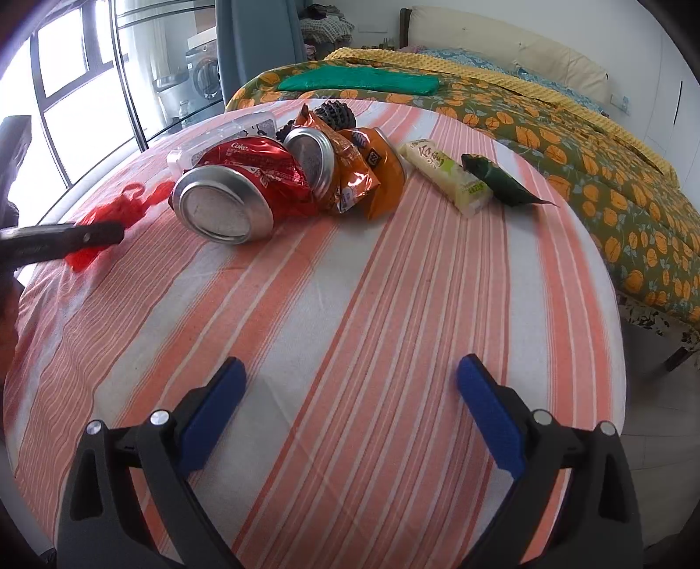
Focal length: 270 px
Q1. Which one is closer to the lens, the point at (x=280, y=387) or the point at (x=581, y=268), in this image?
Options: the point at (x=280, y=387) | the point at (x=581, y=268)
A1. the point at (x=280, y=387)

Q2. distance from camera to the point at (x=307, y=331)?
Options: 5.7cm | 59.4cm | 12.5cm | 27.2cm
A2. 12.5cm

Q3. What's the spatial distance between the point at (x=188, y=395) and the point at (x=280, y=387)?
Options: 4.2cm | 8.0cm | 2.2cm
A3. 4.2cm

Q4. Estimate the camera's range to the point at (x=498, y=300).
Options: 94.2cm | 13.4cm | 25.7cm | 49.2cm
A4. 13.4cm

